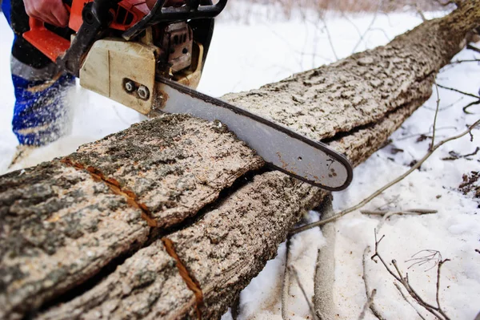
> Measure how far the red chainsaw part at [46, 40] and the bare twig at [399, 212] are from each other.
0.817 m
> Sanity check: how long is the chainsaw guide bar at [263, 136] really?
0.349 m
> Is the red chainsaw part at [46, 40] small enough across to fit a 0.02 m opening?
No
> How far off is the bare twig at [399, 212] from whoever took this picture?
0.881 m
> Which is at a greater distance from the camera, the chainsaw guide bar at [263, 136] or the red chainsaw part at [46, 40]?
The red chainsaw part
